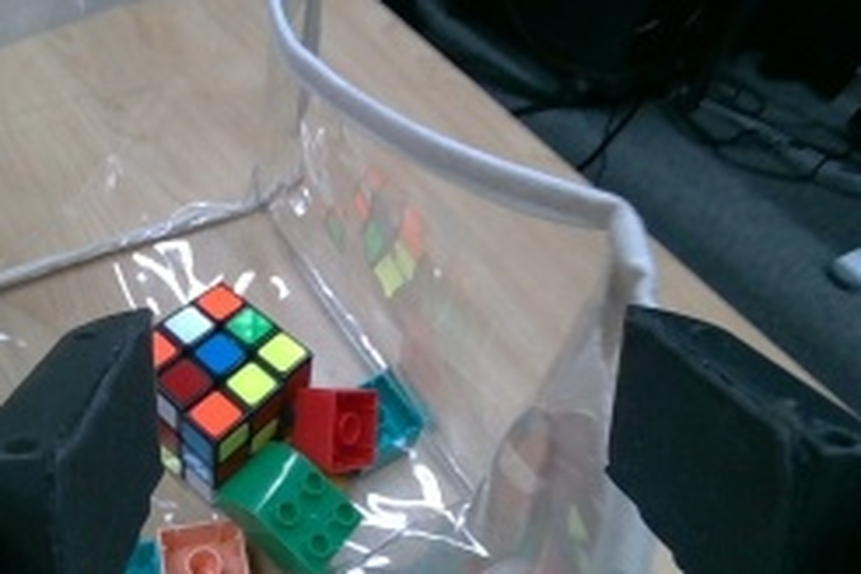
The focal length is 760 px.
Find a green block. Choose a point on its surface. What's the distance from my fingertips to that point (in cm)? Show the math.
Where the fingertips would meet: at (381, 349), depth ~ 11.2 cm
Green block: at (292, 512), depth ~ 28.2 cm
Forward = object depth - fingertip depth = 28.2 - 11.2 = 17.0 cm
Right of the fingertips ~ -1.9 cm
Down from the fingertips ~ 7.0 cm
Total distance = sqrt(forward**2 + right**2 + down**2) = sqrt(17.0**2 + (-1.9)**2 + 7.0**2) = 18.5 cm
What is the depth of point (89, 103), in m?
0.479
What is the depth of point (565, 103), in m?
1.735
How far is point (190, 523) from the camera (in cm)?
31.2
